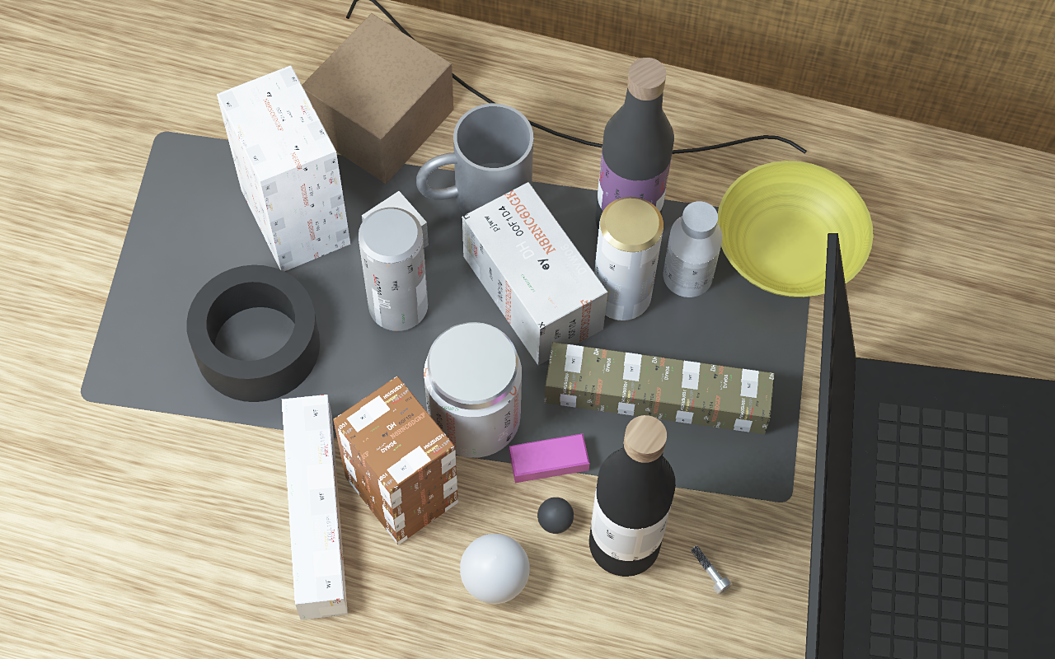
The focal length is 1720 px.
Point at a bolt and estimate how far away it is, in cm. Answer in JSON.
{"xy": [712, 572], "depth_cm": 142.2}
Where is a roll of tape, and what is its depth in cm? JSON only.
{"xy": [236, 299], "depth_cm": 151.3}
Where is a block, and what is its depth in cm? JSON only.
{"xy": [549, 458], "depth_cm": 145.7}
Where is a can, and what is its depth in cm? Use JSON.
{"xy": [394, 268], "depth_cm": 142.0}
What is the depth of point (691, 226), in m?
1.460
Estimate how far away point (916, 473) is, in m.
1.462
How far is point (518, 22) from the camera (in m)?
2.011
